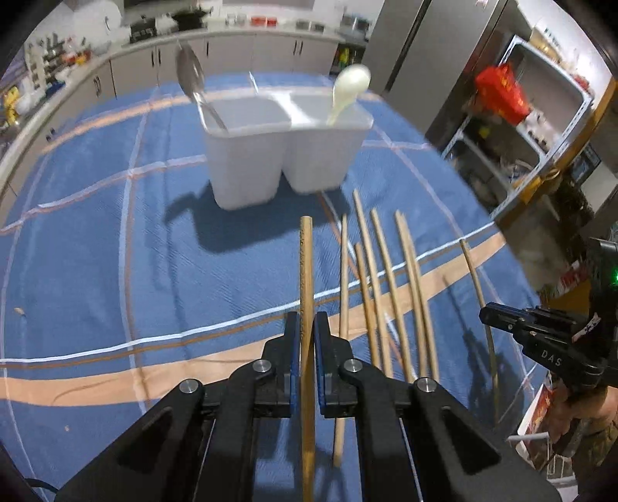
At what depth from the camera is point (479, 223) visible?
12.61 inches

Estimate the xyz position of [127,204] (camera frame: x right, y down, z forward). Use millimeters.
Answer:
(-197, -58, 200)

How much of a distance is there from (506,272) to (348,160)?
30.4 centimetres

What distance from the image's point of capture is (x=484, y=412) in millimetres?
167

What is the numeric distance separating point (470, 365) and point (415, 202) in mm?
222

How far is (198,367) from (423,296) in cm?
21.7

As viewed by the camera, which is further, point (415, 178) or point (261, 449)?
point (415, 178)

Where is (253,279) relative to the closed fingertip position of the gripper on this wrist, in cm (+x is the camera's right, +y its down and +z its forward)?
(-4.6, -1.6, 6.6)

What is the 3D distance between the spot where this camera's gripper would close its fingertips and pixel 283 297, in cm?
6.7

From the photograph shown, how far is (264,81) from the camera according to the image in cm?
41.5

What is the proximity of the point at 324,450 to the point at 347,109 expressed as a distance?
1.046ft

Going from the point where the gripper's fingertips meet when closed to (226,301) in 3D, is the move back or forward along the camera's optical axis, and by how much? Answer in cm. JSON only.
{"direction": "forward", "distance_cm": 5.2}

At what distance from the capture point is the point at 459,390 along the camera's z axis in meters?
0.179

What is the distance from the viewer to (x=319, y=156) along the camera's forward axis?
210 millimetres

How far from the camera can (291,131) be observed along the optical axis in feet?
0.549

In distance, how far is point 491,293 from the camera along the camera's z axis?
25.1 centimetres

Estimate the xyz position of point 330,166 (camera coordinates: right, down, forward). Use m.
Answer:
(0.023, -0.093, 0.229)

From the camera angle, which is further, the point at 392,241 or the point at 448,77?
the point at 448,77

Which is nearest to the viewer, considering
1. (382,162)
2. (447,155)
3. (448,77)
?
(382,162)

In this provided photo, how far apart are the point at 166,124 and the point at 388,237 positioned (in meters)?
0.364

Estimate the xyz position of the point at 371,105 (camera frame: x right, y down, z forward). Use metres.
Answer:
(0.146, -0.348, 0.450)

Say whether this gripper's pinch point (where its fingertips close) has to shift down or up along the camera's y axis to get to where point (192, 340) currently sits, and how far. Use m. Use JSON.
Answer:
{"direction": "down", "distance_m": 0.029}

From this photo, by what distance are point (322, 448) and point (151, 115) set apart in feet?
1.660

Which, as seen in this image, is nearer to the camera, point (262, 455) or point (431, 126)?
point (262, 455)

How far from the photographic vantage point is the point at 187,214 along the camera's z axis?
21.2 cm

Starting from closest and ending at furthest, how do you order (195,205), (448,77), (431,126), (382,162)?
(195,205) → (382,162) → (448,77) → (431,126)

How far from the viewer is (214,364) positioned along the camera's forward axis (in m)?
0.155
